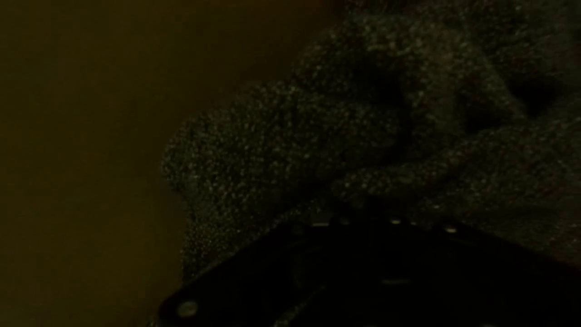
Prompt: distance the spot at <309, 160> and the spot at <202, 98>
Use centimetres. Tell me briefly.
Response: As the crow flies, the spot at <309, 160> to the spot at <202, 98> is 7.2 cm.

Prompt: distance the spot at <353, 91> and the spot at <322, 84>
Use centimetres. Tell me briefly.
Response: As the crow flies, the spot at <353, 91> to the spot at <322, 84> is 1.4 cm.

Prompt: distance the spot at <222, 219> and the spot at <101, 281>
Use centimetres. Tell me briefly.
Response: As the crow flies, the spot at <222, 219> to the spot at <101, 281> is 8.9 cm.

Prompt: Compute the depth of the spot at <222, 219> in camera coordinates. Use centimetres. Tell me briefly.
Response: Looking through the camera, the spot at <222, 219> is about 15.3 cm away.

